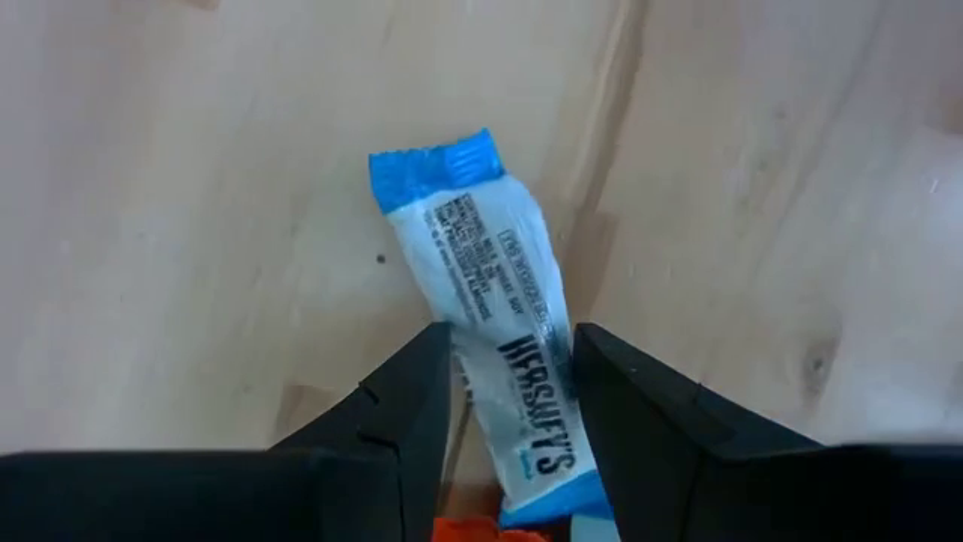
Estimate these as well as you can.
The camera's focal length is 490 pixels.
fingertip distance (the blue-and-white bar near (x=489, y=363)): 9 millimetres
